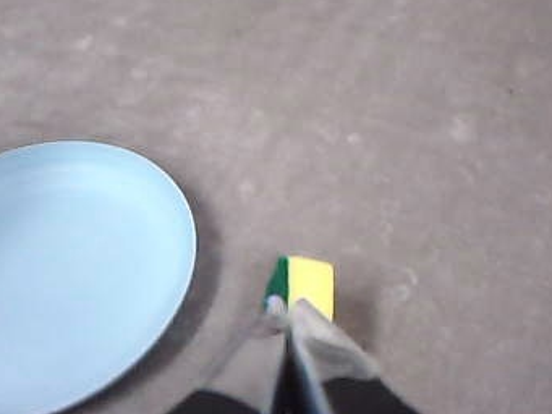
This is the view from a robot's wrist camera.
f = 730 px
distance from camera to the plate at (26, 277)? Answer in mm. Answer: Depth: 456 millimeters.
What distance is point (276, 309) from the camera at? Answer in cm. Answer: Its depth is about 13.7 centimeters.
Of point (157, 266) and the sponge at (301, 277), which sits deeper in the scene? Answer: Farther: point (157, 266)
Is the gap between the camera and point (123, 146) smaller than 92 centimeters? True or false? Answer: true
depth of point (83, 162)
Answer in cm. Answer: That's 49.7 centimeters.
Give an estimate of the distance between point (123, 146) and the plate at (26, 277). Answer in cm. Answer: Around 12.2 centimeters, point to point.
